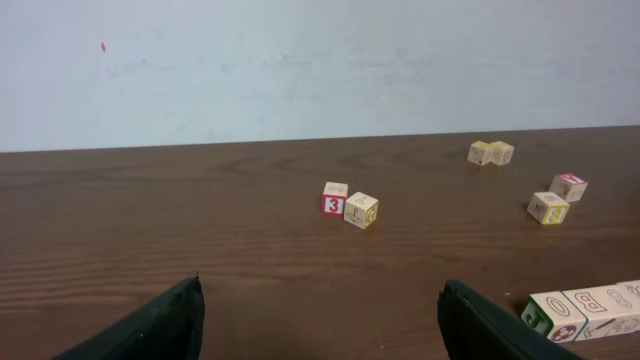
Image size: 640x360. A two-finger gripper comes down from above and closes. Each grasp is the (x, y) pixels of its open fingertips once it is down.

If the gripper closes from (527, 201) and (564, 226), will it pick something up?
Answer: Yes

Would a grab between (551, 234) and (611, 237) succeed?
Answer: No

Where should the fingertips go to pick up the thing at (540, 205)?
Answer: [[519, 204], [572, 223]]

